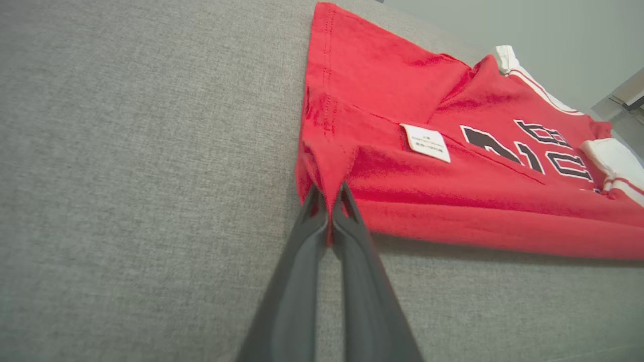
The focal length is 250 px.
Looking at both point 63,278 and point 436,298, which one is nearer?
point 63,278

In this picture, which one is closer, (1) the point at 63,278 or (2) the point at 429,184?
(1) the point at 63,278

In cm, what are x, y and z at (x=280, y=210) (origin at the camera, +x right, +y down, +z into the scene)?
(-2.0, 1.9, 12.1)

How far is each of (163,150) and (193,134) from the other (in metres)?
0.016

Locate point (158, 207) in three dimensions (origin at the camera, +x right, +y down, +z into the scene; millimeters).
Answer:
(-71, 15, 105)

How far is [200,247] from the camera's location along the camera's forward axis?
104 millimetres

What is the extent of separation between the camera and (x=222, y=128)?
131 mm

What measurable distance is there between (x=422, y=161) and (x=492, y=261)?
0.249 ft

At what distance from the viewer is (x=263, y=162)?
0.129 m

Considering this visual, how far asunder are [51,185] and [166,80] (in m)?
0.074

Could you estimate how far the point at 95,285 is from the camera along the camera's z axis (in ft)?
0.290

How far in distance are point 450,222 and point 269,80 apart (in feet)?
0.461

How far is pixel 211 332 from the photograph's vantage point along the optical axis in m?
0.095

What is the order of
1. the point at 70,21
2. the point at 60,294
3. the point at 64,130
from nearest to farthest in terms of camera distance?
the point at 60,294 < the point at 64,130 < the point at 70,21

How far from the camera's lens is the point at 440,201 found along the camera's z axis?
145mm

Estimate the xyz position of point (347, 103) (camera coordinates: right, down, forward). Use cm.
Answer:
(1.7, -4.7, 16.5)

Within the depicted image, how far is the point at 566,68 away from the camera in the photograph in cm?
79.1

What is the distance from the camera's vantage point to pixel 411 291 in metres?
0.125

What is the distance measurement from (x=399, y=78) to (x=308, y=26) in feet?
0.305

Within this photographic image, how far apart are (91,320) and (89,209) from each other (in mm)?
42

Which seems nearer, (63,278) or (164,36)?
(63,278)

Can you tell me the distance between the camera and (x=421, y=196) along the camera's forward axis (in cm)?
14.0

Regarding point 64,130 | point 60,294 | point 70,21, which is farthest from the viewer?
point 70,21
